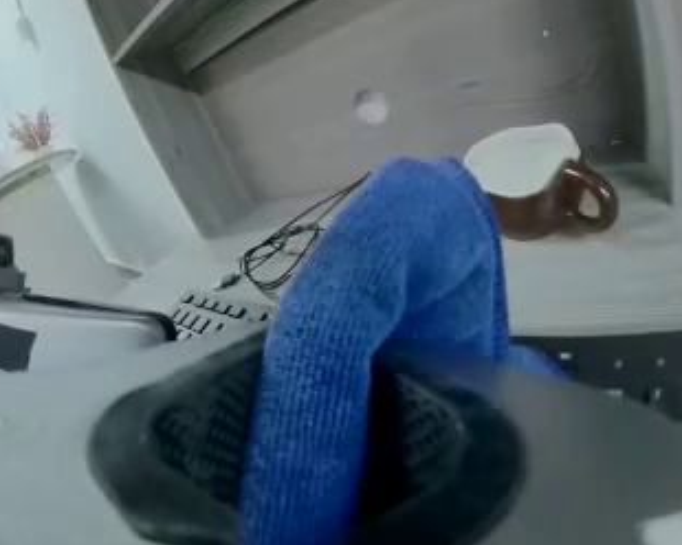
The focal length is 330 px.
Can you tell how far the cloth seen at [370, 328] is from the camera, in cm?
8.9
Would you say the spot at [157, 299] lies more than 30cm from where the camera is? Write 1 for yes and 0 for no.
1
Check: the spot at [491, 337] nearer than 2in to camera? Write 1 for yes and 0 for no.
0
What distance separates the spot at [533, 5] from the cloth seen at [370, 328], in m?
0.361
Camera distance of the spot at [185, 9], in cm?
30.6
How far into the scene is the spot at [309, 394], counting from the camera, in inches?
3.2
